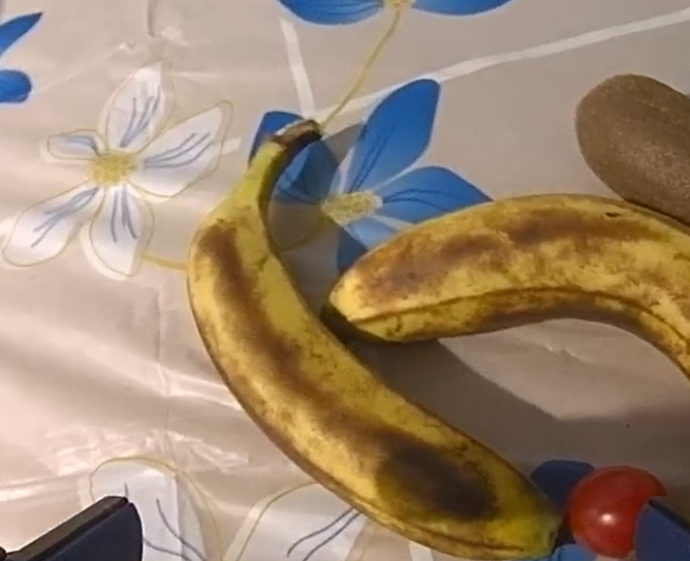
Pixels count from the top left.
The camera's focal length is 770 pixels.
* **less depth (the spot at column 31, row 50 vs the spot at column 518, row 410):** the spot at column 518, row 410
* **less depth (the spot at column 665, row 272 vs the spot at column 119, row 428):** the spot at column 665, row 272
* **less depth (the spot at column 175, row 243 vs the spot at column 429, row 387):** the spot at column 429, row 387
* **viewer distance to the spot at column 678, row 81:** 26.4 centimetres
